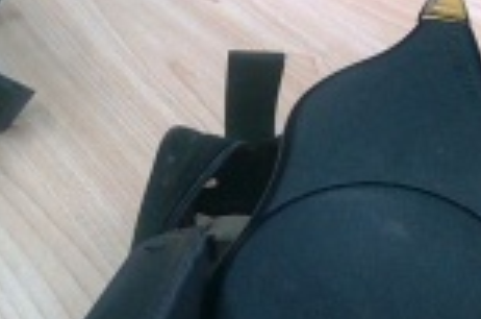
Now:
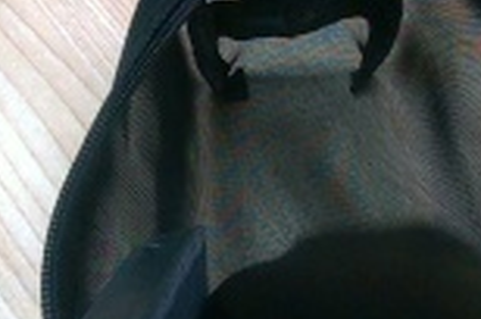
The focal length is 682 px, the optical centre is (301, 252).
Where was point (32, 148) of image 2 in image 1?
[40, 306]
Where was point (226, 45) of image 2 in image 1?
[201, 218]
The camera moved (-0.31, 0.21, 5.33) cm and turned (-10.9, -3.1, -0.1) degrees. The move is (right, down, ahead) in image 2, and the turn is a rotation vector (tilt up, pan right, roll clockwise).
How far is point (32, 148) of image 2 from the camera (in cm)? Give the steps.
Same point in image 1: (40, 306)
Lens distortion: small
Corrected for the turn = (40, 306) rotated by (10.9, 3.1, 0.1) degrees = (81, 176)
Shift in x = 81 − 32 = 49 px
Pixels from centre = 81 − 301 = -220 px
Depth = (focal length × move right − pixels from centre × move ahead) / shift = (682 × (-0.31) − (-220) × 5.33) / 49 = (-211.42 − (-1172.6)) / 49 = 961.18 / 49 = 19.6 cm
